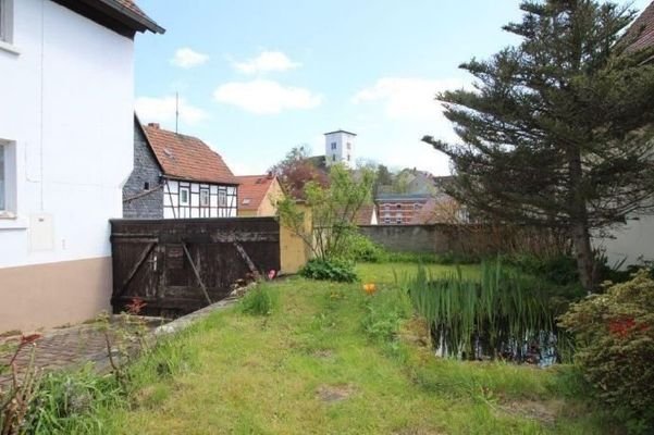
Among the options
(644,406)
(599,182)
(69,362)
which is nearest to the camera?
(644,406)

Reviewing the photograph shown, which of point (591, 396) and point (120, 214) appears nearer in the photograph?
point (591, 396)

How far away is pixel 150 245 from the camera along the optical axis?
8523mm

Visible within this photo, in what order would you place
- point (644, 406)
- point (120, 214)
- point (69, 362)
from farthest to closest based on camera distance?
point (120, 214), point (69, 362), point (644, 406)

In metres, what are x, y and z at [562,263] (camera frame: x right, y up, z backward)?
(4.20, -0.83, -8.21)

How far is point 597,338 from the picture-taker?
295cm

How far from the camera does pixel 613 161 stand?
5750mm

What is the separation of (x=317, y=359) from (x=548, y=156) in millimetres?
4315

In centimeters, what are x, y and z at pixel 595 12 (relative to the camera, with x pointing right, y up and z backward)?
(336, 257, -576)

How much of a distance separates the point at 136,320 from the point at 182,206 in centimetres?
1697

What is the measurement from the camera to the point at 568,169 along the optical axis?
625 centimetres

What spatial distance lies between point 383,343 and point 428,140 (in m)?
3.78

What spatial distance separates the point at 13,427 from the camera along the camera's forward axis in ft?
8.31

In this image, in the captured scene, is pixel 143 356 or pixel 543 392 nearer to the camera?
pixel 543 392

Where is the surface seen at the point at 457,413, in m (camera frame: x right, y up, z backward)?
(0.81, -1.22, -2.85)

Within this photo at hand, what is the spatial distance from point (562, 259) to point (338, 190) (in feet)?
14.7

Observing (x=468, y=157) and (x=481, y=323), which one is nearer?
(x=481, y=323)

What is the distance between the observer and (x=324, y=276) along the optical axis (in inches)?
283

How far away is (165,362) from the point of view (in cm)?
368

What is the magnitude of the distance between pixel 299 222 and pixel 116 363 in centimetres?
402

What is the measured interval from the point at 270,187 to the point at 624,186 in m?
31.3

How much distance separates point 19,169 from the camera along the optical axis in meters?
6.70

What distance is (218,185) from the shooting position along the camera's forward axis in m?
23.2
